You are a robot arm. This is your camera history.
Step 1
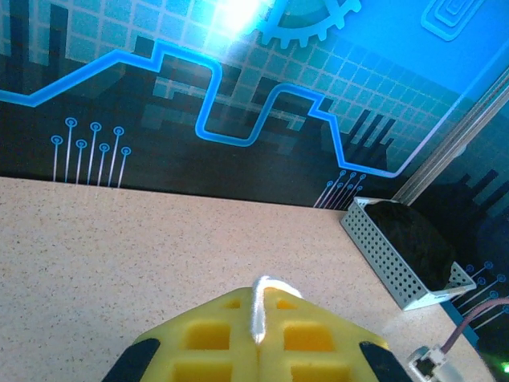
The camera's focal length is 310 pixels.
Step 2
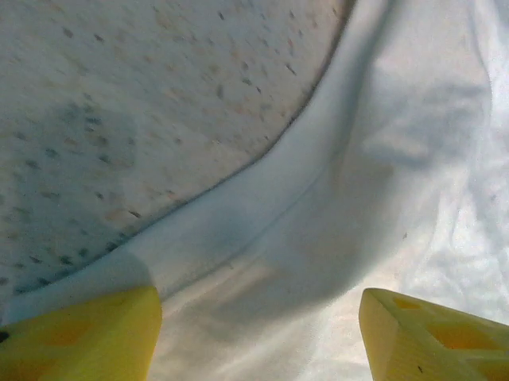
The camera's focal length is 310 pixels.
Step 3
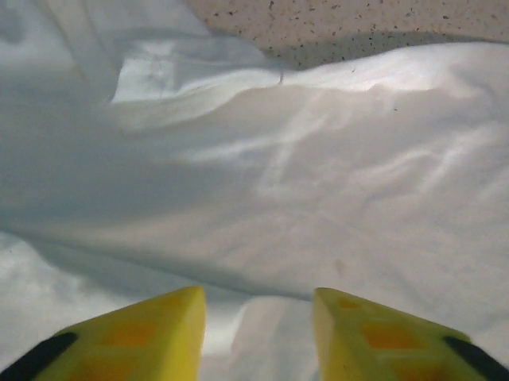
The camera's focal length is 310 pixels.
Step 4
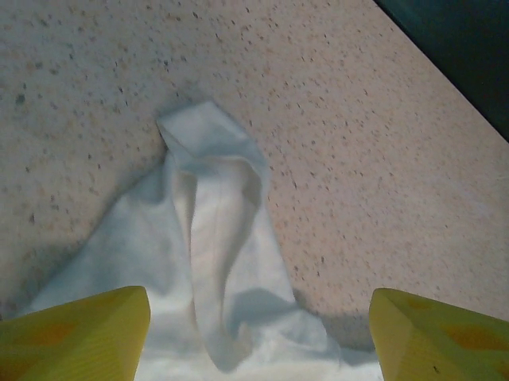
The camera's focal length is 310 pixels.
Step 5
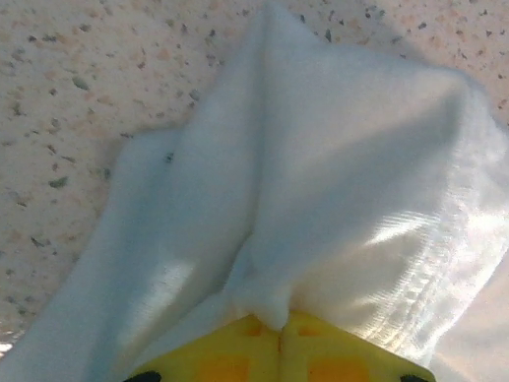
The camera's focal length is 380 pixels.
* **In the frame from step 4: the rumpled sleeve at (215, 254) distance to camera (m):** 0.19
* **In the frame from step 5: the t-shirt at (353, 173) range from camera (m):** 0.09
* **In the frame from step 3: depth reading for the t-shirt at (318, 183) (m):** 0.18
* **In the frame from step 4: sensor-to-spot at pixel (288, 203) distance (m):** 0.22
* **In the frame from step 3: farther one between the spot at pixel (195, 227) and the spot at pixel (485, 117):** spot at pixel (485, 117)
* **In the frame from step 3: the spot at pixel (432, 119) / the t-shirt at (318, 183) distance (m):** 0.09
